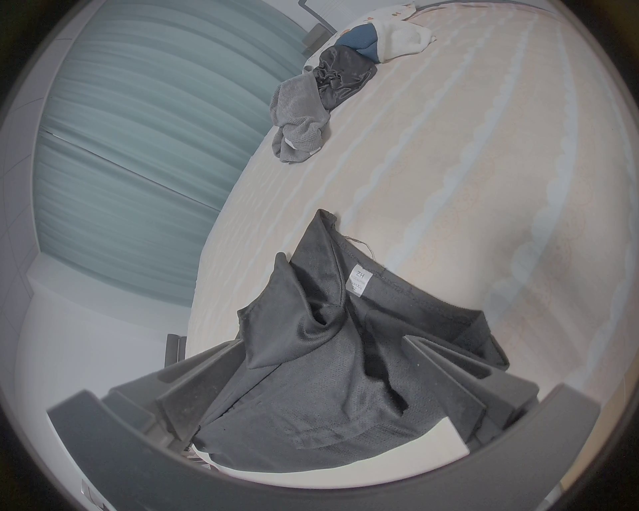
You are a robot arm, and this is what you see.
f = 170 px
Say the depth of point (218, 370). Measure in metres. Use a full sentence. Measured from the camera, point (218, 370) is 0.062 metres away.
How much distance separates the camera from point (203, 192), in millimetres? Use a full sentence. The distance between the lens and point (203, 192) is 1286 millimetres.
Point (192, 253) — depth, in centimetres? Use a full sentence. The estimated depth of point (192, 253) from the camera is 160.6 centimetres.
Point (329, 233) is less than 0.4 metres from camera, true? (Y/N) Y.
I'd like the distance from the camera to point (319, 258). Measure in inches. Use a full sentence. From the viewpoint of this photo, point (319, 258) is 6.9 inches away.
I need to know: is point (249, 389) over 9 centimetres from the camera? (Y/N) Y.
